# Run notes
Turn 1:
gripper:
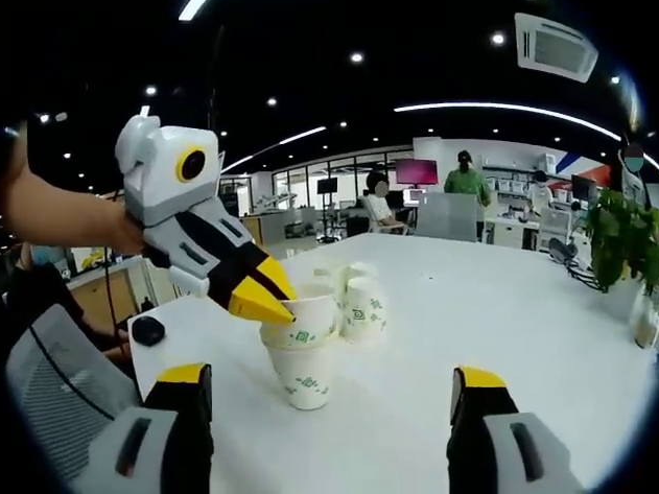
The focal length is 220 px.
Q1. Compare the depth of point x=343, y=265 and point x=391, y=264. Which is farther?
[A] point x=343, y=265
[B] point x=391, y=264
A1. [B]

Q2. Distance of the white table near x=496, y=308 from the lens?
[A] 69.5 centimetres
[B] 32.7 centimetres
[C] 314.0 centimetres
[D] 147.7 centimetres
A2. [B]

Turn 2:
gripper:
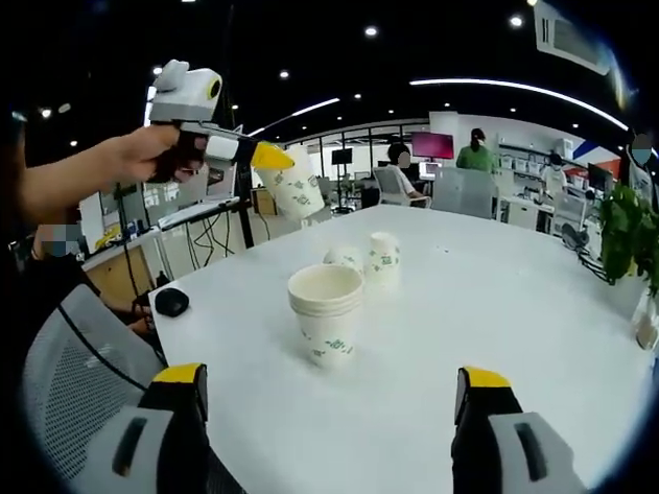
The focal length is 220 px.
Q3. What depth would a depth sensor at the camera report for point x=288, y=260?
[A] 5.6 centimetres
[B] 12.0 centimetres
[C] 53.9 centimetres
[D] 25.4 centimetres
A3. [C]

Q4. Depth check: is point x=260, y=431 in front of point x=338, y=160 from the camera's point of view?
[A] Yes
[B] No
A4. [A]

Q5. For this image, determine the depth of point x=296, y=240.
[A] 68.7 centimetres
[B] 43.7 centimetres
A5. [A]

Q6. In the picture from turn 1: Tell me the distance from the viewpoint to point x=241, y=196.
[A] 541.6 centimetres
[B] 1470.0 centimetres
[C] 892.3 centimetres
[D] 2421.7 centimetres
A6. [A]

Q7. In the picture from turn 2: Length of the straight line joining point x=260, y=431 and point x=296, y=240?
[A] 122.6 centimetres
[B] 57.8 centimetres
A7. [B]

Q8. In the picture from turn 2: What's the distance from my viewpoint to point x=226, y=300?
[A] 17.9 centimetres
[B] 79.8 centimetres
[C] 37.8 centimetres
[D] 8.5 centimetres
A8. [C]

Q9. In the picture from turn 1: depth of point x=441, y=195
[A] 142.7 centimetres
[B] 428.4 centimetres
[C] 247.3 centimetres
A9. [A]

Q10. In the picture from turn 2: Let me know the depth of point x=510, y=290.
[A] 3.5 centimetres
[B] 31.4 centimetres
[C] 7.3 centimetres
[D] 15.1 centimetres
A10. [B]

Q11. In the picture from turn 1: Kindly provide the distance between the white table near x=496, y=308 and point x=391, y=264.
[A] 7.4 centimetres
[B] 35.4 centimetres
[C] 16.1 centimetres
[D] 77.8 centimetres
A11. [B]

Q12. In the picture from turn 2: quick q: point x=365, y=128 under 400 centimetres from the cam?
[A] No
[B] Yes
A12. [A]

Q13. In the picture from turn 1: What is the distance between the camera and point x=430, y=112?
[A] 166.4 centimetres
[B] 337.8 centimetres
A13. [B]

